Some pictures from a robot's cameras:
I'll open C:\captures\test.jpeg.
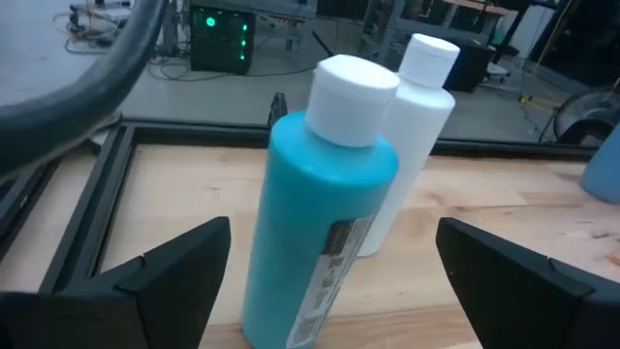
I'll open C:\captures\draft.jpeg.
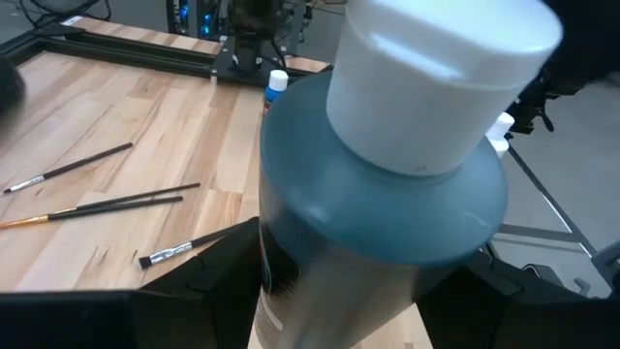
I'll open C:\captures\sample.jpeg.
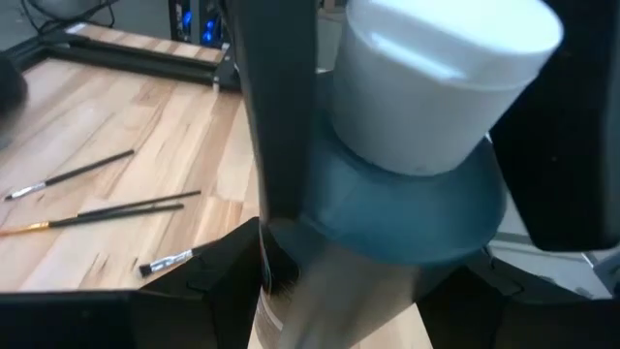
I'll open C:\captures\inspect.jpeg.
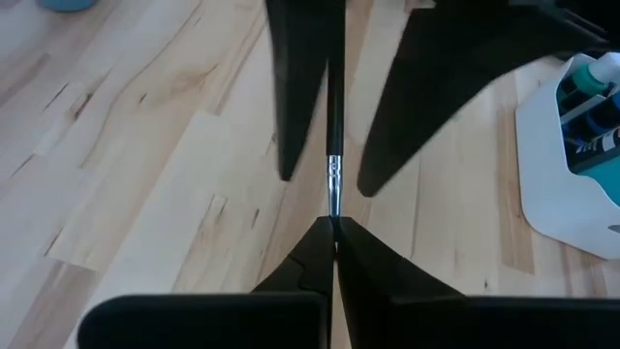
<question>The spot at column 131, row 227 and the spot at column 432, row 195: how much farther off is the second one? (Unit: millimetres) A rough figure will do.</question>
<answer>85 millimetres.</answer>
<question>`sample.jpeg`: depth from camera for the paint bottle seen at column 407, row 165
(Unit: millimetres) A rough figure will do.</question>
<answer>51 millimetres.</answer>
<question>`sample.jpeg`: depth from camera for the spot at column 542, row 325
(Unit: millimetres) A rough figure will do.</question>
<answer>51 millimetres.</answer>
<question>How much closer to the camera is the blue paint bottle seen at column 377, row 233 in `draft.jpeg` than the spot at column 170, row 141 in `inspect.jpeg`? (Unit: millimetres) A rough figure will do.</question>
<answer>209 millimetres.</answer>
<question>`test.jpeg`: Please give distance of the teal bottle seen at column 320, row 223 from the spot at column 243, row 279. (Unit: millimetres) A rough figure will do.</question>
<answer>131 millimetres.</answer>
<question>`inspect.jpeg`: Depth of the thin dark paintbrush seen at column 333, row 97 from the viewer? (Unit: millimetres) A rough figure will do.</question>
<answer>109 millimetres.</answer>
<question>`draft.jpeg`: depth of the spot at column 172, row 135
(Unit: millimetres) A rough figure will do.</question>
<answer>462 millimetres.</answer>
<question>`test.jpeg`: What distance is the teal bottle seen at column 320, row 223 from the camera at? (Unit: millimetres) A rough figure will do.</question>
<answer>107 millimetres.</answer>
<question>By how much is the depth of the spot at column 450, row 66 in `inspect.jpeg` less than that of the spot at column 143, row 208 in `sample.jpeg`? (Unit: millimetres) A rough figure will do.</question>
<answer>268 millimetres.</answer>
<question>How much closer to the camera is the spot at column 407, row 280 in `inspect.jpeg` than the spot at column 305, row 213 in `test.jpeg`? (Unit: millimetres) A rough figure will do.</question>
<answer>41 millimetres.</answer>
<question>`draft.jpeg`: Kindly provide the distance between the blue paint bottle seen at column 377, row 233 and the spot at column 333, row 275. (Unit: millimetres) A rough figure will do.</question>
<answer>13 millimetres.</answer>
